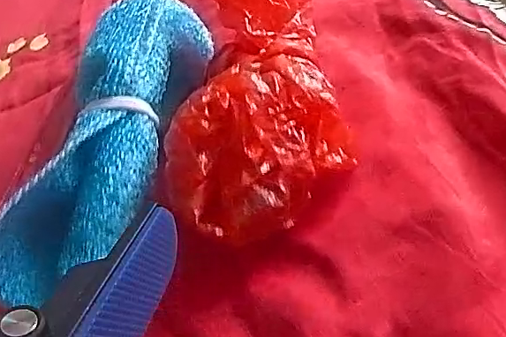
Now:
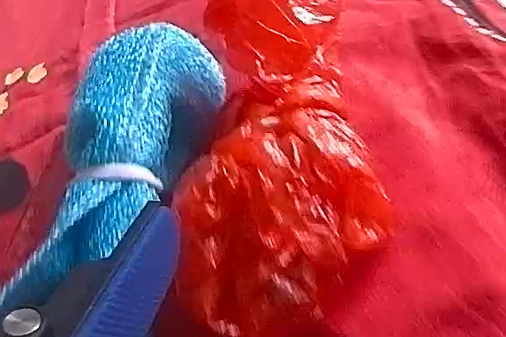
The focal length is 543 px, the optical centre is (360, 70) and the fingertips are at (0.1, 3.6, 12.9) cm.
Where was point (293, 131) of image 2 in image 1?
[275, 69]
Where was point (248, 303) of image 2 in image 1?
[231, 206]
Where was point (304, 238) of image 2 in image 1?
[281, 153]
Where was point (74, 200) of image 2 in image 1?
[84, 124]
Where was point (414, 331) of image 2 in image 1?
[371, 242]
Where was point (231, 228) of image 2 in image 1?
[221, 141]
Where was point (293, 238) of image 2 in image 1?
[272, 153]
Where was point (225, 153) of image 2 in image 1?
[218, 83]
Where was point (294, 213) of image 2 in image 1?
[273, 132]
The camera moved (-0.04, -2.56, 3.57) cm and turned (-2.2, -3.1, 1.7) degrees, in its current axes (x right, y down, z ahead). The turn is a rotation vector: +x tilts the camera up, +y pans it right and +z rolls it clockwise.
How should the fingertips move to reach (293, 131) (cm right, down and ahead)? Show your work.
Match in image 1: (275, 69)
Lens distortion: small
Corrected for the turn = (275, 69) rotated by (2.2, 3.1, -1.7) degrees = (305, 50)
Shift in y = 50 - 131 = -81 px
Pixels from centre = 50 - 70 = -20 px
Depth = (focal length * move down - pixels from centre * move ahead) / shift = (543 * (-2.56) - (-20) * 3.57) / (-81) = (-1390.08 - (-71.4)) / (-81) = -1318.68 / (-81) = 16.3 cm
Right of the camera = (x - centre x) * depth / focal length = (293 - 360) * 16.3 / 543 = -2.0 cm
Down from the camera = (y - centre y) * depth / focal length = (131 - 70) * 16.3 / 543 = 1.8 cm
From the fingertips = (right, down, depth) - fingertips = (-2.0, 1.8, 16.3) - (0.1, 3.6, 12.9) = (-2.1, -1.8, 3.4) cm
Between the fingers? no
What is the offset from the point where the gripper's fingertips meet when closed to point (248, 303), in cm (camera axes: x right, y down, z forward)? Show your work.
Match in image 1: (231, 206)
Lens distortion: too large to triangulate
Estimated depth ≈ 13.9 cm
Right of the camera ≈ -3.1 cm
Down from the camera ≈ 6.5 cm
From the fingertips = (right, down, depth) - fingertips = (-3.1, 6.5, 13.9) - (0.1, 3.6, 12.9) = (-3.2, 2.9, 1.0) cm
Between the fingers? no
